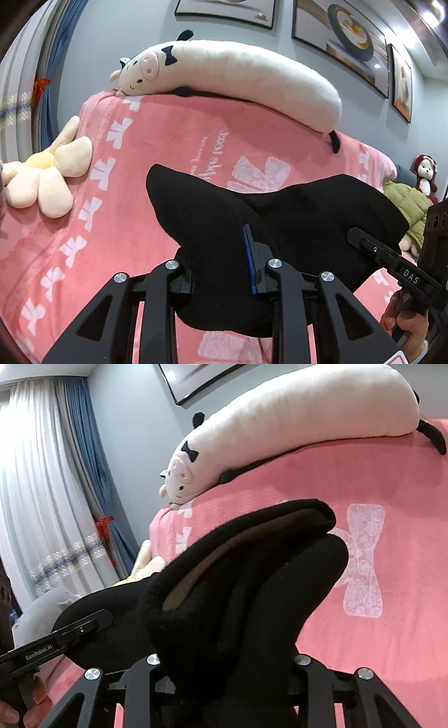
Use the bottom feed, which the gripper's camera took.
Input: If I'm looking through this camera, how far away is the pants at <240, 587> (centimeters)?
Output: 7.3 centimeters.
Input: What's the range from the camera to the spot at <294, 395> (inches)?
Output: 16.7 inches.
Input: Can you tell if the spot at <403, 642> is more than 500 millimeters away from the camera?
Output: No.
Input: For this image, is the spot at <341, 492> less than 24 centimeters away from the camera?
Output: No.
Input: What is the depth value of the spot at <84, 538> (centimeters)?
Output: 98.1 centimeters.
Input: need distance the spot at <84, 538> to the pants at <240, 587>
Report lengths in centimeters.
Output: 117.9 centimeters.
